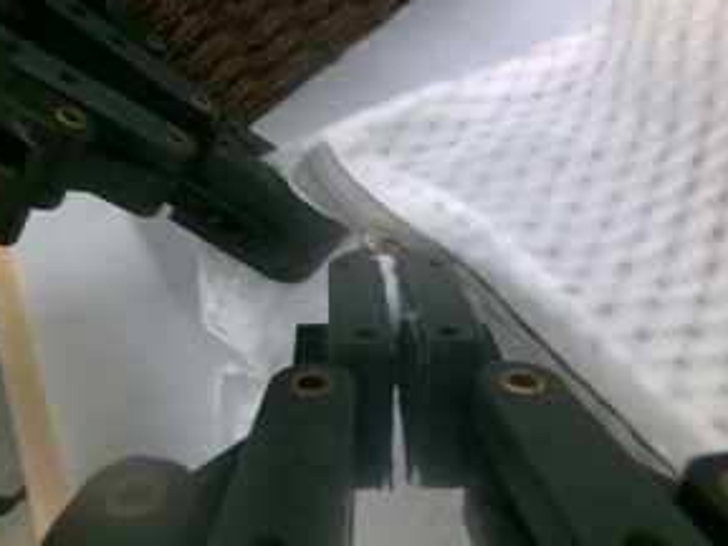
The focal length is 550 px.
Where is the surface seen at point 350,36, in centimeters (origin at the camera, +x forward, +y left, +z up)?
(25.0, 0.7, 10.9)

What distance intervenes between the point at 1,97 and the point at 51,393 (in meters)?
0.166

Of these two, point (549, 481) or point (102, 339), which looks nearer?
point (549, 481)

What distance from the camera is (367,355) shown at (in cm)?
7.6

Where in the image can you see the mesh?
[676,198]

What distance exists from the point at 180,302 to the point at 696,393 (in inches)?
6.96

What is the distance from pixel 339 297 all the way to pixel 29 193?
65 mm

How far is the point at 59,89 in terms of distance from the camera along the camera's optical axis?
0.100 metres

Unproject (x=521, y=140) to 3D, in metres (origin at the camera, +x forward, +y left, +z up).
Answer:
(0.166, -0.047, 0.040)

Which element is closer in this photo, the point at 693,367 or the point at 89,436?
the point at 693,367

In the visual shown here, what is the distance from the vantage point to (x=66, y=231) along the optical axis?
0.259 m

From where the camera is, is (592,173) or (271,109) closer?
(592,173)

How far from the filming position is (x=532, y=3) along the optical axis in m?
0.232

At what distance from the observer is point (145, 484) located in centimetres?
5.5

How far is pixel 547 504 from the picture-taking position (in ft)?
0.171

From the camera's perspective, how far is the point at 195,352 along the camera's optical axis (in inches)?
8.14

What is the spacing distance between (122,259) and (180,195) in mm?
132

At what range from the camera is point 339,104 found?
241 millimetres
